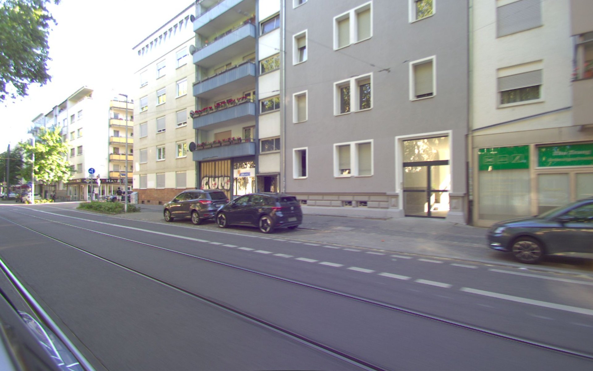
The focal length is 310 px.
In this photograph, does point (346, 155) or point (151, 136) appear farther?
point (151, 136)

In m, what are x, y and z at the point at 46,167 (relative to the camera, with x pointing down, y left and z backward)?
(-2.24, 33.86, -42.47)

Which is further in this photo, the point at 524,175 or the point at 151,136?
the point at 151,136

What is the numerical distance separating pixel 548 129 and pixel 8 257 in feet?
55.1

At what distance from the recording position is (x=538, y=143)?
11.3 meters

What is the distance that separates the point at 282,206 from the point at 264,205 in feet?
2.34

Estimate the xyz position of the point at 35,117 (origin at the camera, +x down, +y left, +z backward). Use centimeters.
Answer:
(-1459, 5759, -6931)

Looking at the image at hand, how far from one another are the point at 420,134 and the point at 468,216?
13.2 ft

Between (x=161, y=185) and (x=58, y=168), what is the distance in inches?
946

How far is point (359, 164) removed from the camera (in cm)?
1636

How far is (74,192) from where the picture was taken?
5040cm

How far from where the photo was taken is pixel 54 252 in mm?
7754

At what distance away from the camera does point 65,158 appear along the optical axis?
5407cm

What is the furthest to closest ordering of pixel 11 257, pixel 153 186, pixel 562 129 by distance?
pixel 153 186 > pixel 562 129 > pixel 11 257

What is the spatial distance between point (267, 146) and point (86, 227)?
11976 mm

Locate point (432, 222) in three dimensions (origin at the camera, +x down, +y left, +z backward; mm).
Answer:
(1604, -6150, -13440)

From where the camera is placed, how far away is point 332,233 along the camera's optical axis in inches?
472

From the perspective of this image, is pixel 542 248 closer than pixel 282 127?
Yes

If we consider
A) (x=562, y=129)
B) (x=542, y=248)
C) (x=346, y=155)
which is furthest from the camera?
(x=346, y=155)

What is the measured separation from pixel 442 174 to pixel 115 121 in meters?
49.0

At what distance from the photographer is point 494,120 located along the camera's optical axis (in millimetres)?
12224

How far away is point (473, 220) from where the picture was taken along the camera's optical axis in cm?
1257

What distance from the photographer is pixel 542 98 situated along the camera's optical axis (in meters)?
11.4
